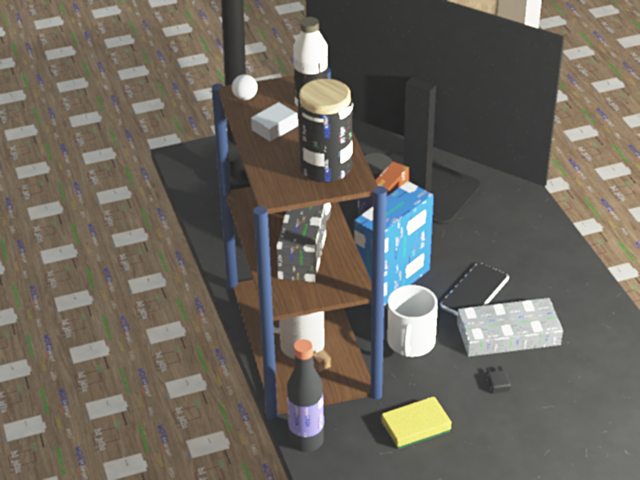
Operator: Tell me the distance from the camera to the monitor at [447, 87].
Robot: 2.71 m
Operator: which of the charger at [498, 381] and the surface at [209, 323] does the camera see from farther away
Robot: the surface at [209, 323]
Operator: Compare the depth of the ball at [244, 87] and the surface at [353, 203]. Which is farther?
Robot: the surface at [353, 203]
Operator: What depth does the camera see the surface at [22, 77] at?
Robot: 4.64 m
